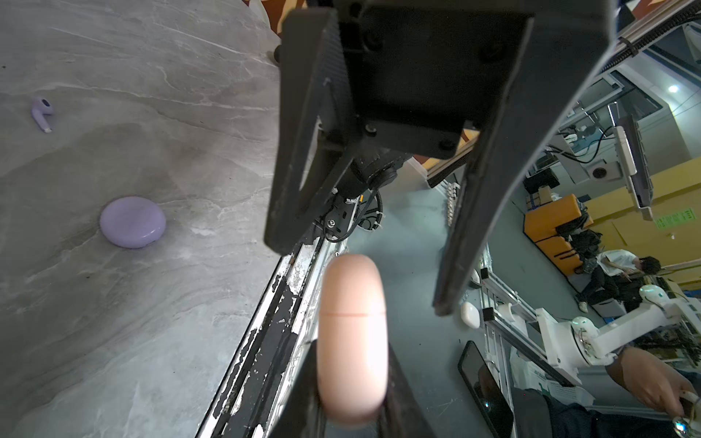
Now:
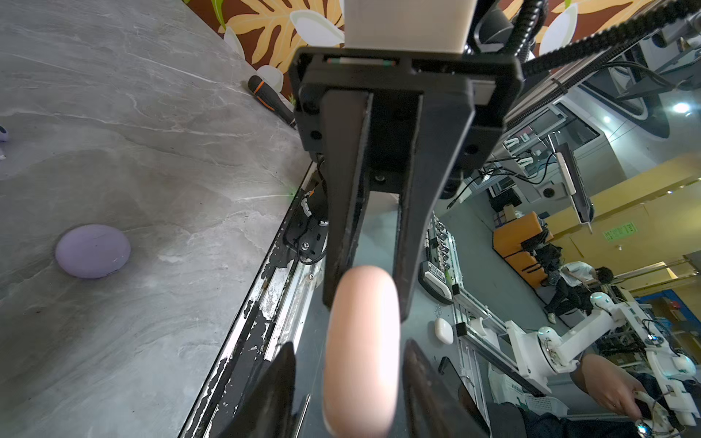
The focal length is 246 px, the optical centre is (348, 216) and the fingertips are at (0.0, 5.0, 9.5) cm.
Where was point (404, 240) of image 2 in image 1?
[468, 217]
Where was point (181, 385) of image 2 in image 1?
[215, 351]
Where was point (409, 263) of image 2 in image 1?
[470, 246]
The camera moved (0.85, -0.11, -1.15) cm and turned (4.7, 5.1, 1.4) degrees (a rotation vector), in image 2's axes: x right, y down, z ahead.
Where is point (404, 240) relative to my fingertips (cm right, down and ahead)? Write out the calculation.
In image 1: (468, 217)
Lens distortion: small
With the camera's turn undone = (468, 217) rotated by (-4.7, -5.1, -1.4) degrees = (443, 234)
Shift in x = 443 − 404 = 39 px
Pixels from centre = 443 − 348 = 95 px
Depth = (focal length × move right − pixels from centre × move ahead) ÷ shift = (246 × 0.85 − 95 × (-1.15)) ÷ 39 = (209.1 − (-109.25)) ÷ 39 = 318.35 ÷ 39 = 8.2 cm
Right of the camera = (x − centre x) × depth ÷ focal length = (404 − 348) × 8.2 ÷ 246 = 1.9 cm
Down from the camera = (y − centre y) × depth ÷ focal length = (240 − 216) × 8.2 ÷ 246 = 0.8 cm
From the fingertips = (right, down, depth) − fingertips = (1.9, 0.8, 8.2) − (0.0, 5.0, 9.5) = (1.9, -4.2, -1.3) cm
Between the fingers? no
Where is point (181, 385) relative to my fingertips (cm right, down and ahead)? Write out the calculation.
In image 1: (215, 351)
Lens distortion: small
With the camera's turn undone = (215, 351) rotated by (-4.7, -5.1, -1.4) degrees = (181, 391)
Shift in y = 391 − 385 = 6 px, too small to triangulate
Depth by eye ≈ 24.1 cm
Right of the camera ≈ -16.4 cm
Down from the camera ≈ 15.5 cm
From the fingertips = (right, down, depth) − fingertips = (-16.4, 15.5, 24.1) − (0.0, 5.0, 9.5) = (-16.4, 10.5, 14.6) cm
Between the fingers? no
